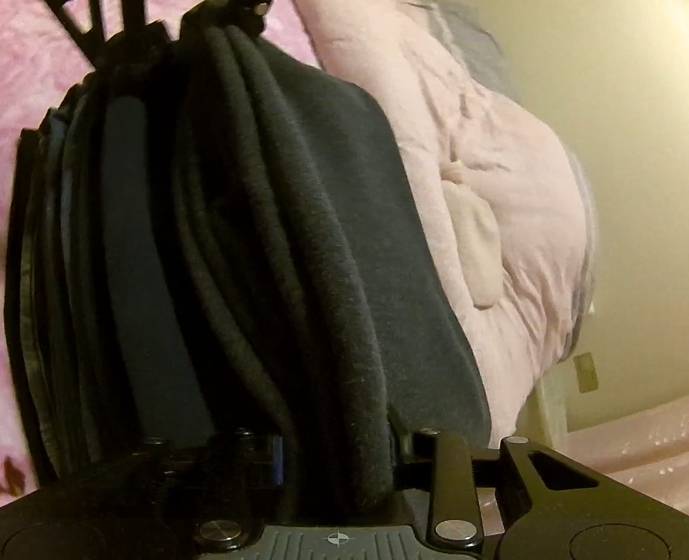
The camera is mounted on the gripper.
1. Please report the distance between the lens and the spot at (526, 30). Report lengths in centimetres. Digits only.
148.1
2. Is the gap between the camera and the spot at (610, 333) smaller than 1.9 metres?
yes
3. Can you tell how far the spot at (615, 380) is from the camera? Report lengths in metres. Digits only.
1.343
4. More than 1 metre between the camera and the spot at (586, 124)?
yes
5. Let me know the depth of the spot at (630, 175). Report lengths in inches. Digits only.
51.1
